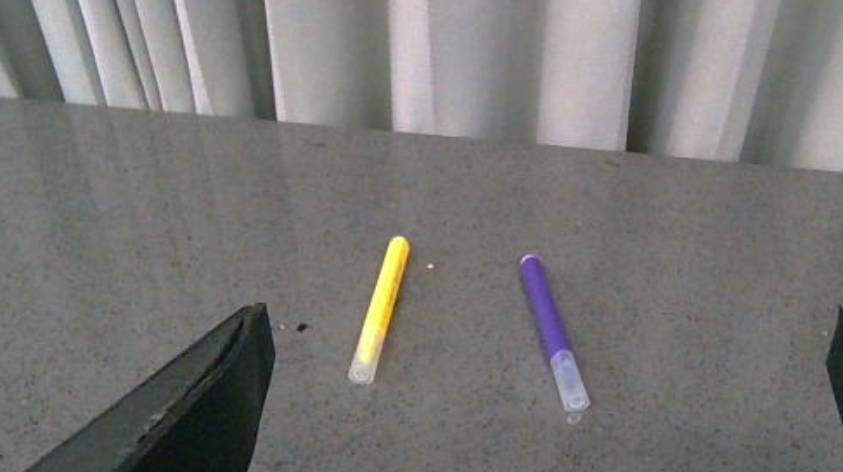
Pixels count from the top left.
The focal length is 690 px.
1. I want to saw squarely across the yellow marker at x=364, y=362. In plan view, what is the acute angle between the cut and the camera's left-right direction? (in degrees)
10
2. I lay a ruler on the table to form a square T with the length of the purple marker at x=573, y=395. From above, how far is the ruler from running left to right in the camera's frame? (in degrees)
6
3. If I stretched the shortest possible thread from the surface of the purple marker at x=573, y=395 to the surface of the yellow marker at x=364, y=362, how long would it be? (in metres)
0.08
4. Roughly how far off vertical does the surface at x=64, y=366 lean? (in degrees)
90
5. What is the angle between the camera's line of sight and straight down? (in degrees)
55
